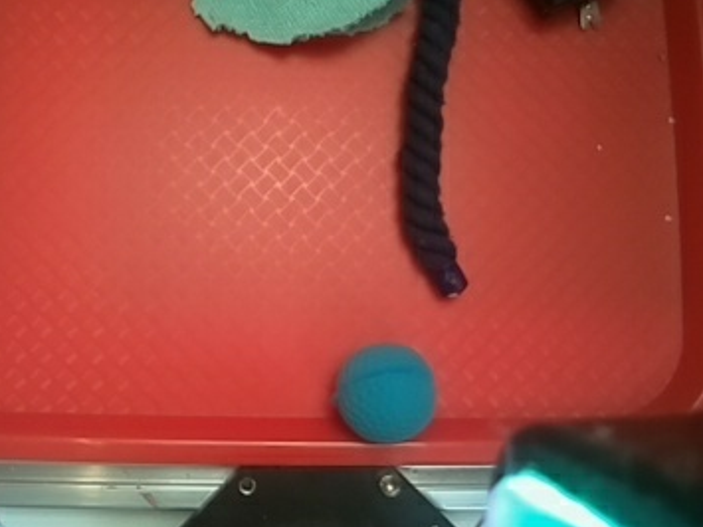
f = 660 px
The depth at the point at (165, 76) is 30 centimetres.
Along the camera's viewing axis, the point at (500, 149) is 32 centimetres out.
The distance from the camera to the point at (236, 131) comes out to 30 centimetres.
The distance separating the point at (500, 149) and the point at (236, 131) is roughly 12 centimetres.
